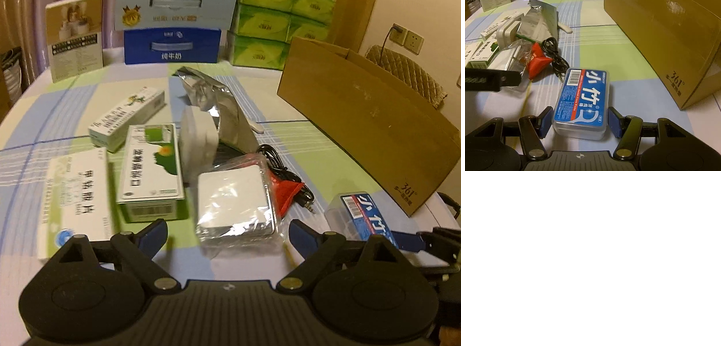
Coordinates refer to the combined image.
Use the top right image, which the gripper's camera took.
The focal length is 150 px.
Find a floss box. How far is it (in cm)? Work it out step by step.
Location: (582, 102)
Edge pixels: (557, 100), (608, 106)
Size in pixels = √((608 - 557)² + (106 - 100)²) = 51 px
Real size ≈ 4.5 cm
Depth = focal length · real size / size in pixels = 150 · 4.5 / 51 = 13.2 cm
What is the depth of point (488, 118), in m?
0.174
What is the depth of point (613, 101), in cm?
18.6
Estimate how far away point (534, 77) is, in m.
0.224
